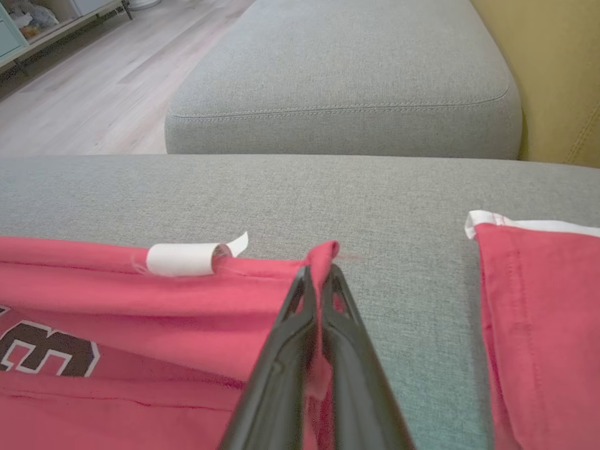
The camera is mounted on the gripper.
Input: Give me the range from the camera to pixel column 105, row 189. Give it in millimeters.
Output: 307 mm
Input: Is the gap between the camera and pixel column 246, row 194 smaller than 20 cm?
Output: No
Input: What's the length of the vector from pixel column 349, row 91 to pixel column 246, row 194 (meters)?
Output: 0.253 m
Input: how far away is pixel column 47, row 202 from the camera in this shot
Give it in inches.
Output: 11.9 in
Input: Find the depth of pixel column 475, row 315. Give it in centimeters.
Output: 15.9 cm
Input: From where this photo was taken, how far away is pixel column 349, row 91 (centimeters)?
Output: 43.1 cm
